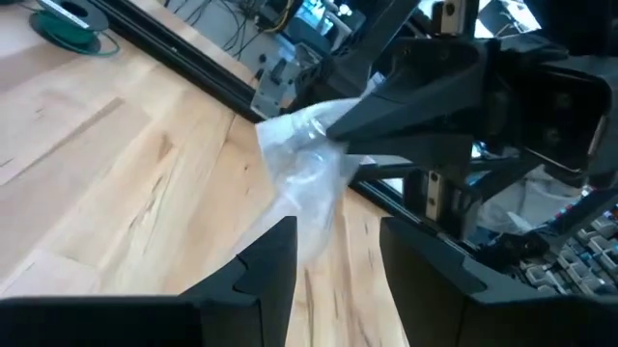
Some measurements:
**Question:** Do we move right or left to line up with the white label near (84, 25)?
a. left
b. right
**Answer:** a

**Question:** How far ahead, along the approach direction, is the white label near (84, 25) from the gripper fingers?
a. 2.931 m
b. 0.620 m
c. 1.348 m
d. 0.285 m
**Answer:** d

